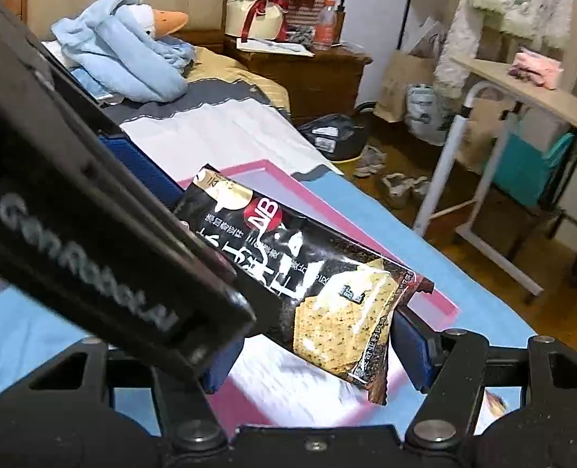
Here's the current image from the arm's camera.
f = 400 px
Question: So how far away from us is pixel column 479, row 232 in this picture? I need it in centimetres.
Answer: 135.2 centimetres

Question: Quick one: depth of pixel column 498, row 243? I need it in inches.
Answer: 52.5 inches

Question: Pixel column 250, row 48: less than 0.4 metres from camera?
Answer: no

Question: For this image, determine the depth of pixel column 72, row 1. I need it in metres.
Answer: 0.873 metres

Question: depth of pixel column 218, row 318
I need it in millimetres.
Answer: 73 millimetres

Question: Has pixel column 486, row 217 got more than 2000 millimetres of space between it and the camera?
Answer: no

